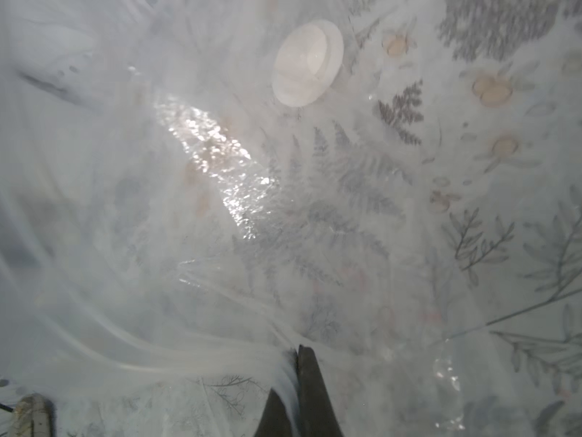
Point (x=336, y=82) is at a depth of 16.2 centimeters.
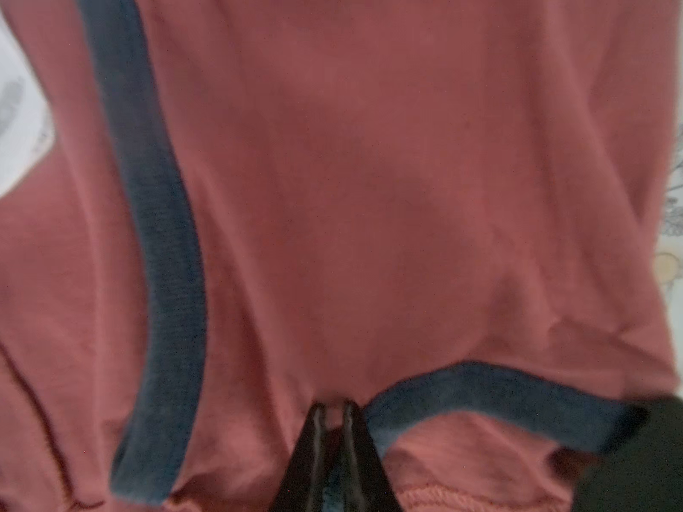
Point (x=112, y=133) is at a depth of 7.7 centimeters.
